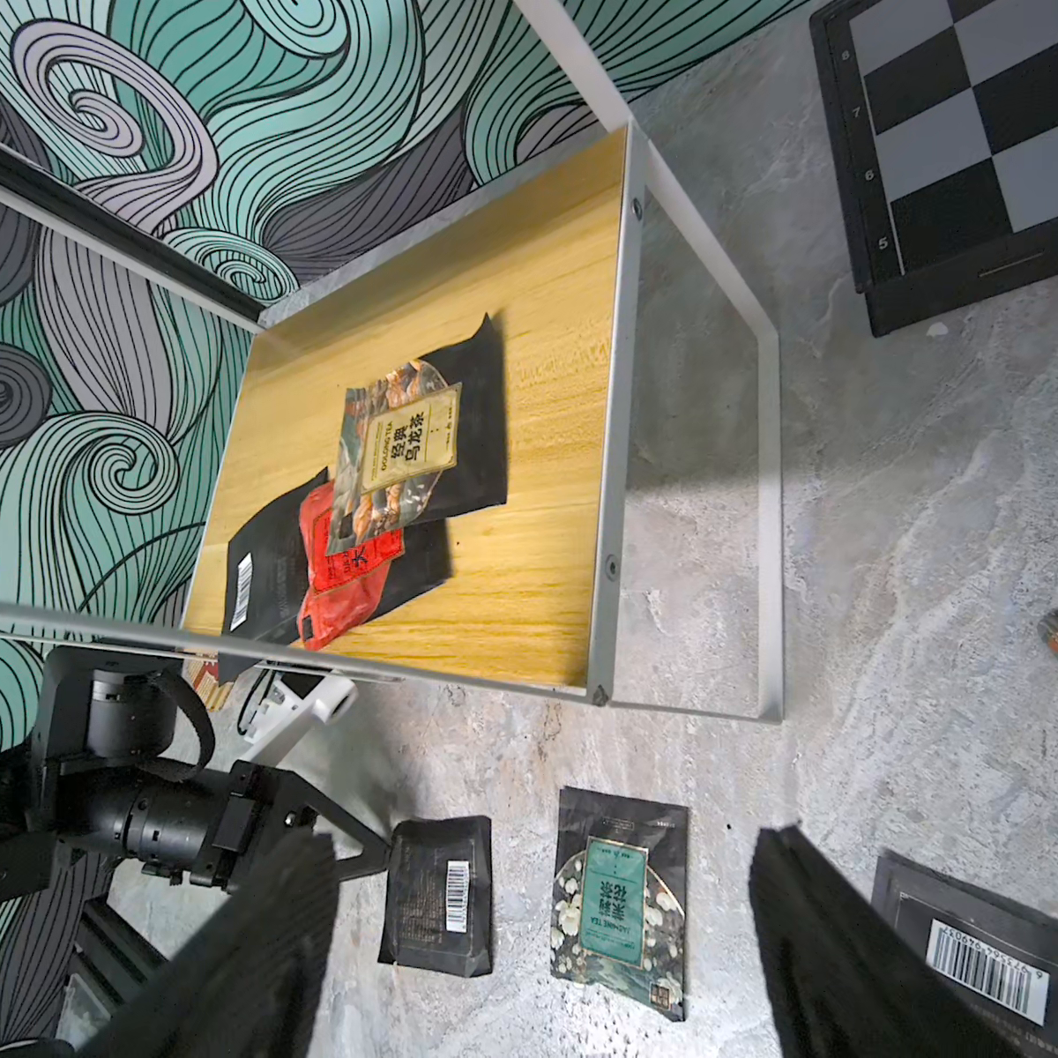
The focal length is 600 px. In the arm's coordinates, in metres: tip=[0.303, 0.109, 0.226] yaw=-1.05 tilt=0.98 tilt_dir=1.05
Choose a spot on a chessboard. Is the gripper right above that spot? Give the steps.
Chessboard: at (1041, 134)
Going straight down, the gripper lands at: (841, 790)
Error right in the image ≈ 0.120 m
Error up in the image ≈ 0.242 m
Image right, in the arm's axes = (cos(yaw), sin(yaw)) = (cos(-1.05), sin(-1.05)) = (0.498, -0.867)
Image up, in the arm's axes = (-sin(yaw), cos(yaw)) = (0.867, 0.498)
Move = error right × image right + error up × image up = 0.120 × (0.498, -0.867) + 0.242 × (0.867, 0.498) = (0.270, 0.016) m
New position = tip + move = (0.303, 0.109) + (0.270, 0.016) = (0.573, 0.125) m
Distance to move = √(0.270² + 0.016²) = 0.270 m
Lined up (within 0.02 m)? 0.270 ≥ 0.02, so no
